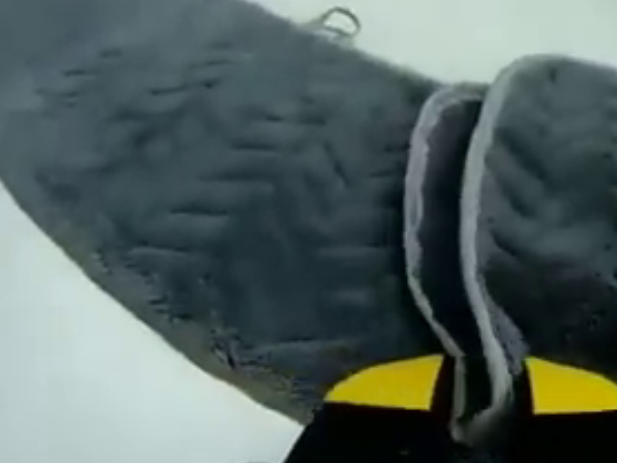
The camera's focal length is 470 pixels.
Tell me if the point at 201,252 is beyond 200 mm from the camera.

No

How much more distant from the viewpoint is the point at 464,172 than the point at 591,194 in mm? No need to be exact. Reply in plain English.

The point at 464,172 is 22 mm farther back.

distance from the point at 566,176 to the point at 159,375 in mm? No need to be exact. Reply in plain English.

The distance is about 143 mm.

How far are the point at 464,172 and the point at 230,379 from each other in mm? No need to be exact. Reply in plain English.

101 mm

